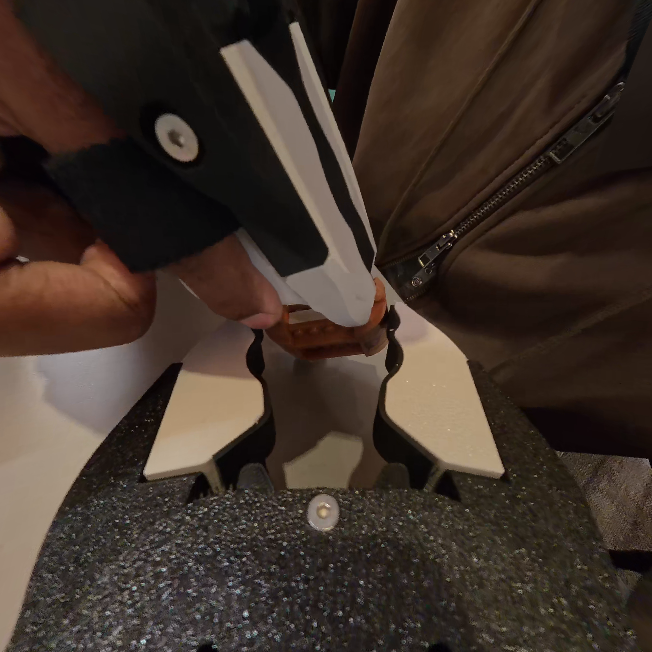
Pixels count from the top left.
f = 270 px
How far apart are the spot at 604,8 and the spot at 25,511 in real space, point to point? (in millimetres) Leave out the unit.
332
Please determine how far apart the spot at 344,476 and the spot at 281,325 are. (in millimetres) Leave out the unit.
94
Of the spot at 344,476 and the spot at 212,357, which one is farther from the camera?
spot at 344,476
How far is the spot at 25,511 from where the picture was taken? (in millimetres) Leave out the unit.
113
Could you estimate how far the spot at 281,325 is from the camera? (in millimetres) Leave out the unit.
127
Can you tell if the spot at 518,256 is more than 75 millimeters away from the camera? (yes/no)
Yes.
